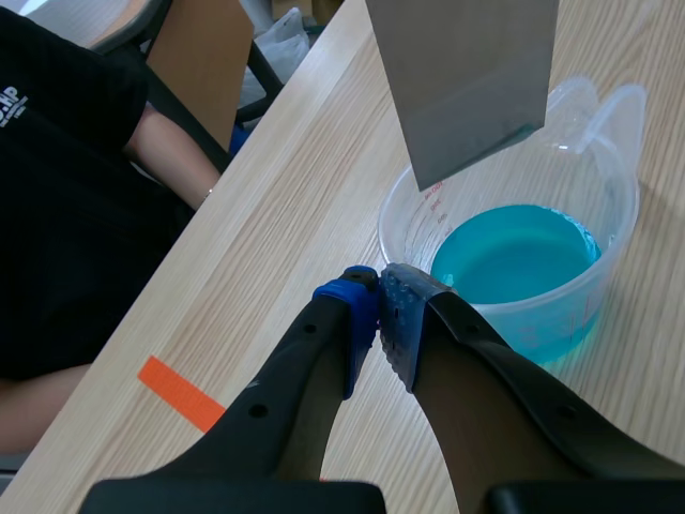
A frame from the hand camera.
> Depth of the blue liquid at pixel x=514, y=241 from the viewer (centimetres)? Reply in plain English.
The depth is 22.5 centimeters.
> Roughly how much farther back than the spot at pixel x=461, y=377 is the spot at pixel x=349, y=404 (centimetres)? Reply in plain English.
The gap is 15.2 centimeters.
> Using depth, how far is the spot at pixel x=457, y=95 from the blue liquid at pixel x=514, y=241 (centimetres)? Reply in plain English.
Estimated: 13.5 centimeters.
> what depth is the spot at pixel x=308, y=465 at
Measure in centimetres. Reply in plain English.
7.8 centimeters or so.
> I need the actual distance from the spot at pixel x=461, y=377 to the spot at pixel x=308, y=465, not the on-screen one. Measure in centimetres. Reply in plain English.
3.5 centimeters or so.
> Judging by depth only, is the spot at pixel x=78, y=407 nearer to the viewer than the spot at pixel x=420, y=224?
no
